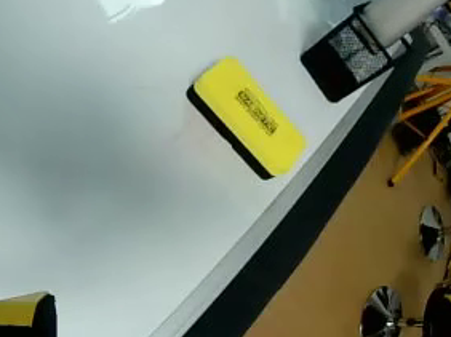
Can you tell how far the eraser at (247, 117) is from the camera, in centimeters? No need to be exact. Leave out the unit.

28

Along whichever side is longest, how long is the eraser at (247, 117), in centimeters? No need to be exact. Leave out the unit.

11

